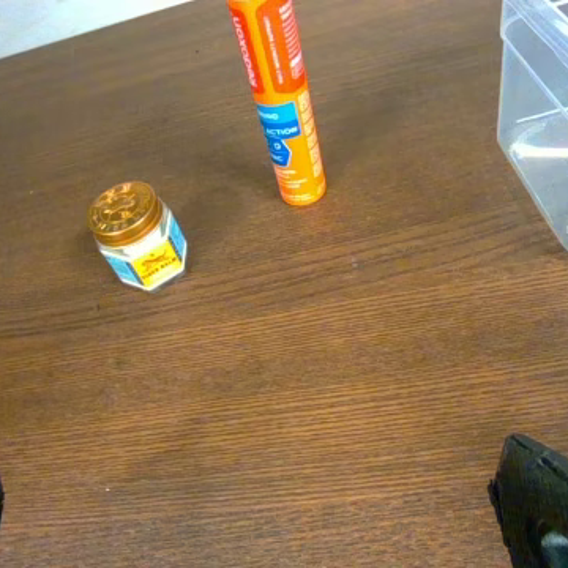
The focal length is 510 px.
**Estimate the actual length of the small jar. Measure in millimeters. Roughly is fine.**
59

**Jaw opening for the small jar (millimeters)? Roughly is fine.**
42

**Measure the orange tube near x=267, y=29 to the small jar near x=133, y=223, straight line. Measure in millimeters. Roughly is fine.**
112

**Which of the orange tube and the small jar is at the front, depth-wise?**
orange tube

